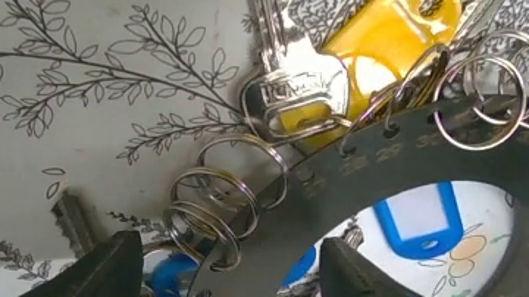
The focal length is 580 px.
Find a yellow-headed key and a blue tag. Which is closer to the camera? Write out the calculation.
Yellow-headed key: pixel (387, 36), depth ≈ 13.1 cm
Blue tag: pixel (419, 219), depth ≈ 17.3 cm
Comparison: 13.1 < 17.3
Closer: yellow-headed key
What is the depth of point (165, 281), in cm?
16.0
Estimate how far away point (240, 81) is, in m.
0.131
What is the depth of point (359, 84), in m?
0.137
